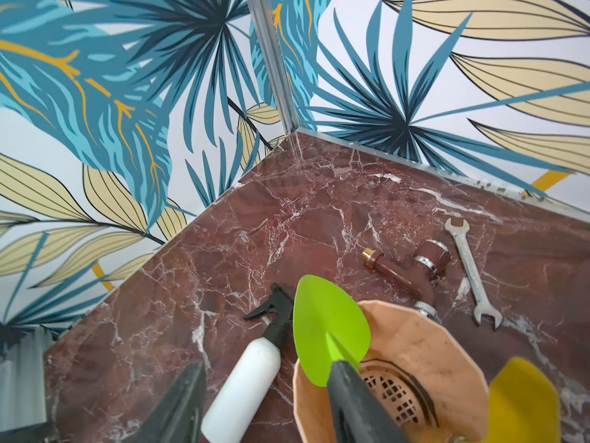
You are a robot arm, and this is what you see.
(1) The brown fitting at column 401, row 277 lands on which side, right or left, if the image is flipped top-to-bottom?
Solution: right
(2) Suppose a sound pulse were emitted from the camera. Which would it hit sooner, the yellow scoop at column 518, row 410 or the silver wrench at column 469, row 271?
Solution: the yellow scoop
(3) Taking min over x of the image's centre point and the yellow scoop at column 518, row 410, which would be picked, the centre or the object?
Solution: the centre
